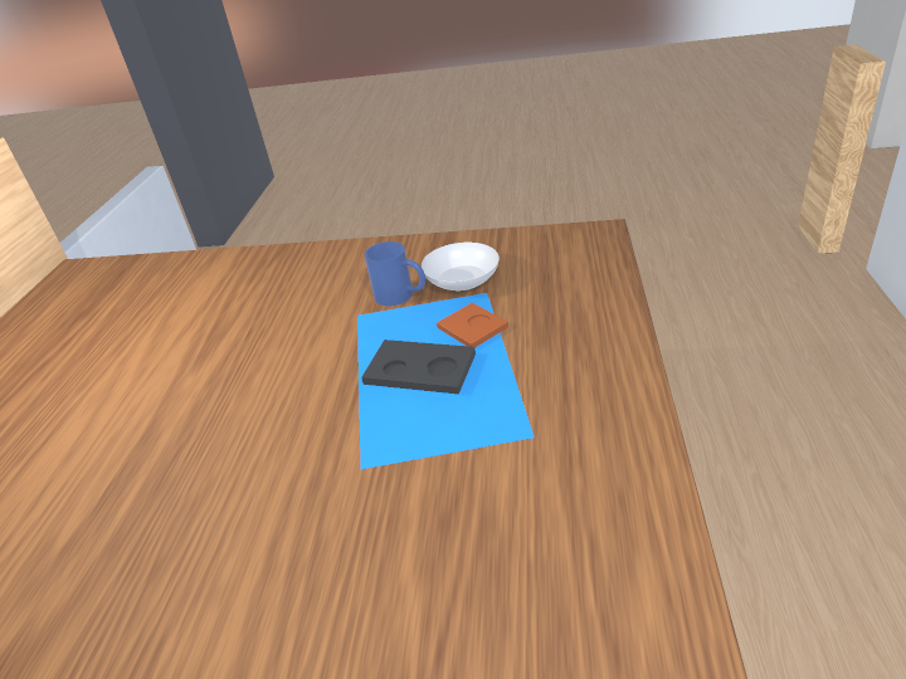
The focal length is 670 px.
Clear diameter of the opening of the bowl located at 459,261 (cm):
12.9
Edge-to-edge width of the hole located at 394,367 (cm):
3.5
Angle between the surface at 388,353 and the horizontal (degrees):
0
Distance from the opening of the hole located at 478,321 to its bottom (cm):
0.4
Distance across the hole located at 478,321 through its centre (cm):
3.5
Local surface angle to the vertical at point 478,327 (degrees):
84
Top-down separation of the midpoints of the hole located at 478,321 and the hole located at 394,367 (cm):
15.9
